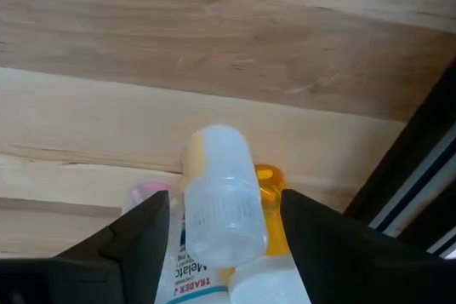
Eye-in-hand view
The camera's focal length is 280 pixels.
In the direction the gripper is pointing, how far off is the black frame rail at 428,162?
A) 2.9 cm
B) 1.3 cm
A) 2.9 cm
In image terms, is the black frame rail at 428,162 left of the end effector?
A) No
B) Yes
A) No
Before grasping the orange bottle at 271,180, does the gripper need to go left?
A) No
B) Yes
A) No
For a straight-on approach to the white-capped bottle at 219,204, what lateral and vertical repositioning does the gripper need first?
Left by 0.5 cm / down by 0.0 cm.
